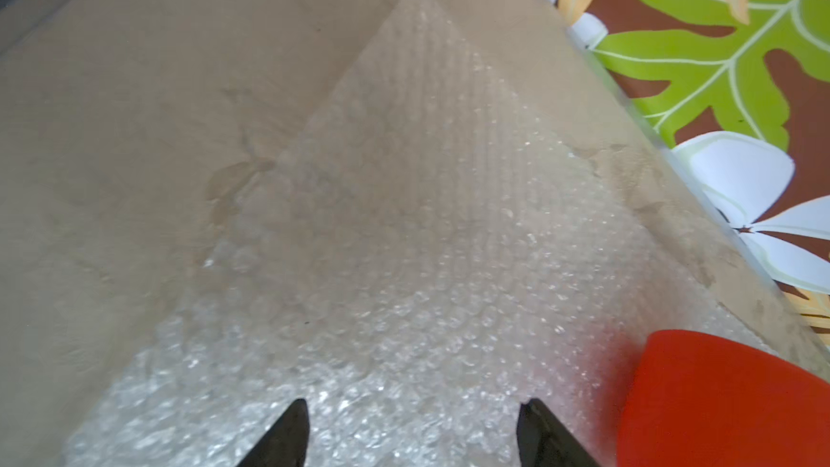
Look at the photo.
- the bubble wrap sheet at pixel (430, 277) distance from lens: 15.5 centimeters
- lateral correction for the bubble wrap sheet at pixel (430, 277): 0.6 centimeters right
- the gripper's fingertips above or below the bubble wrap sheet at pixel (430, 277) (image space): below
